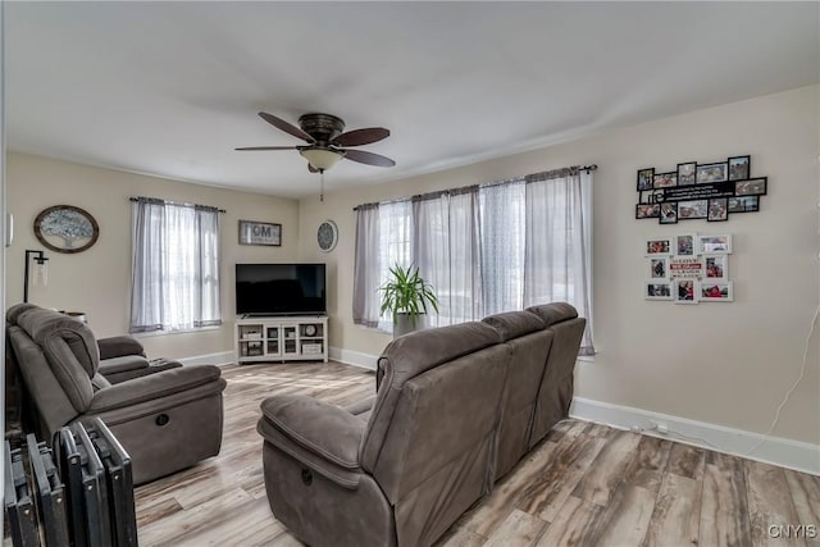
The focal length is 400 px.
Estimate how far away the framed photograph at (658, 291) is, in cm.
305.4
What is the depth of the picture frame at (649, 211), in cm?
309.6
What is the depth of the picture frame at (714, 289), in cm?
281.4
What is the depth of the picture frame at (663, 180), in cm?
302.5
